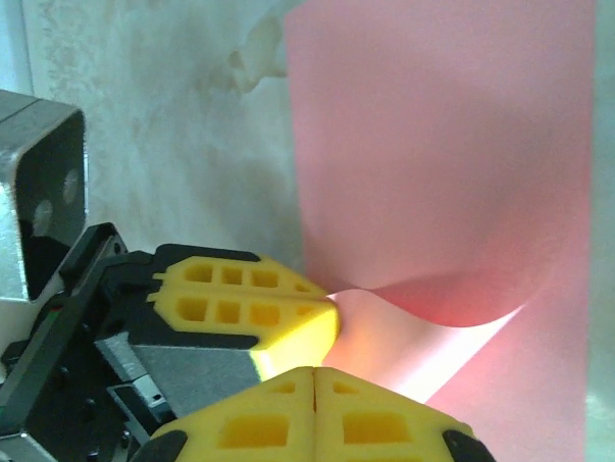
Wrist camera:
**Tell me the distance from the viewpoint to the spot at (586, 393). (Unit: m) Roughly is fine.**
0.09

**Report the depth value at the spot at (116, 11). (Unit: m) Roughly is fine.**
0.29

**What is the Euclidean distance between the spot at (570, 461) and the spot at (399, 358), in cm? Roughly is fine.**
5

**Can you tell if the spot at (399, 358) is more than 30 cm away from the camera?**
no

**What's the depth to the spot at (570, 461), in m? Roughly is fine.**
0.10

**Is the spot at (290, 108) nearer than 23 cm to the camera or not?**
yes

